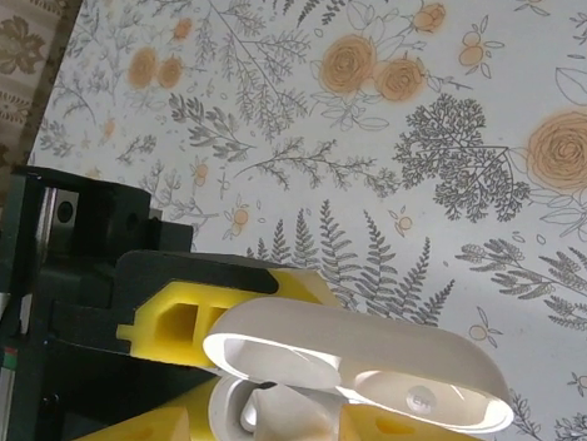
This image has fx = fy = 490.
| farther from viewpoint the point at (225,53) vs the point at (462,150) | the point at (225,53) |
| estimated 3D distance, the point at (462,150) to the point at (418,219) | 0.05m |
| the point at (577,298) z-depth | 0.25m |
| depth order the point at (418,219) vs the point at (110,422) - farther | the point at (418,219) |
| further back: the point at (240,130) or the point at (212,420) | the point at (240,130) |
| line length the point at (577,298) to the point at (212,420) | 0.21m |
